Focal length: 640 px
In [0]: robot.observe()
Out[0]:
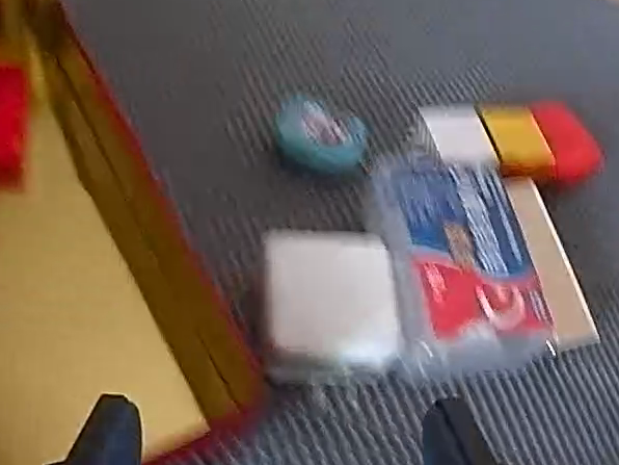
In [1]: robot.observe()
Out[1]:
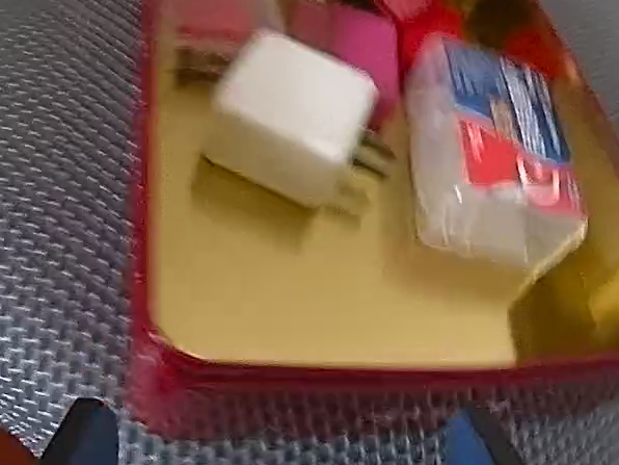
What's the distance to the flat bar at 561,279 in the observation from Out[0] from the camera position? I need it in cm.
25.9
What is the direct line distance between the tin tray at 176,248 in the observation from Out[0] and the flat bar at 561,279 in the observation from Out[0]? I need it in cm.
16.4
